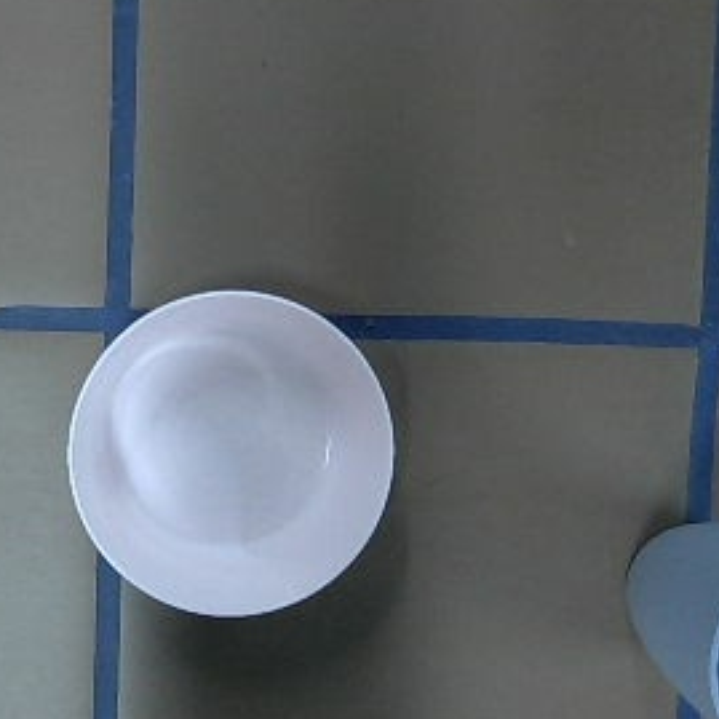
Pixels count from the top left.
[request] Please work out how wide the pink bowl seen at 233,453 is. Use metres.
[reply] My estimate is 0.124 m.
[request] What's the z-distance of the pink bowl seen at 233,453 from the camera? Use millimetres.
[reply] Around 495 mm.
